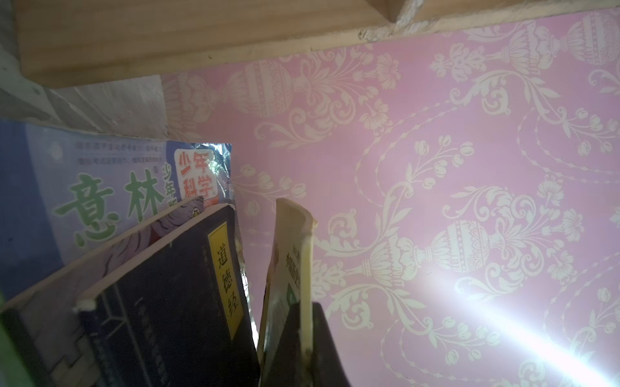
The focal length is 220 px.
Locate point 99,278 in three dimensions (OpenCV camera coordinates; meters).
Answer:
(-0.088, 0.035, 0.091)

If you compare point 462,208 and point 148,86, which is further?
point 462,208

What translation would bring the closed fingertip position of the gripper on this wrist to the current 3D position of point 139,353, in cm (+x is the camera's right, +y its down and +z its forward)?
(-7.5, 1.8, 0.1)

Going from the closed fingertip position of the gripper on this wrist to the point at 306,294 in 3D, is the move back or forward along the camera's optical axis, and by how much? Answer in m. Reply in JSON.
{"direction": "back", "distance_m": 0.019}

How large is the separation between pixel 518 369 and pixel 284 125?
54.2cm

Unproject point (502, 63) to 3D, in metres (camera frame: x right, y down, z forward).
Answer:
(0.318, -0.193, 0.352)

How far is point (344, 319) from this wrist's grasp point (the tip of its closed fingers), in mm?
292

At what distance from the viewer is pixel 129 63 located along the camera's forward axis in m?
0.120

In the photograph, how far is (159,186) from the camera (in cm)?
14.6

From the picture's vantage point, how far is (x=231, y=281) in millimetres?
203

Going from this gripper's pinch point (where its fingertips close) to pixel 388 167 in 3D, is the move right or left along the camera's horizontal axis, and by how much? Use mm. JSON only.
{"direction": "right", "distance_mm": 128}

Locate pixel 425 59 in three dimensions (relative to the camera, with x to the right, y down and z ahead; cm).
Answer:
(18.8, -19.6, 34.5)

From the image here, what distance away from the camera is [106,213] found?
0.346 ft

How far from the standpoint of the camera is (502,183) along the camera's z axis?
1.169 feet

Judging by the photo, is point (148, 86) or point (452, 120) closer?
point (148, 86)

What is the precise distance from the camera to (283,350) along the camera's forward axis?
0.067m

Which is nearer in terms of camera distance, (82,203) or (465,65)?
(82,203)

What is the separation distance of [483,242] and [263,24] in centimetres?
42.6

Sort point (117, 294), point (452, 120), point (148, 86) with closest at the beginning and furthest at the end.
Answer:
point (117, 294), point (148, 86), point (452, 120)

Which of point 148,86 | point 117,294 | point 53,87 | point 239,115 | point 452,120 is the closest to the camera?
point 117,294

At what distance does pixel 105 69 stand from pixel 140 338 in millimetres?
133

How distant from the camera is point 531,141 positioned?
1.173 feet

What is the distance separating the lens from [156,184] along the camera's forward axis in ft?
0.471

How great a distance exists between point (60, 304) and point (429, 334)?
1.438 feet

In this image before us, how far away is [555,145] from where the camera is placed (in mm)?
360

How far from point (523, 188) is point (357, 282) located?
311 mm

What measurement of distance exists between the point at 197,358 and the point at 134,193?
4.01 inches
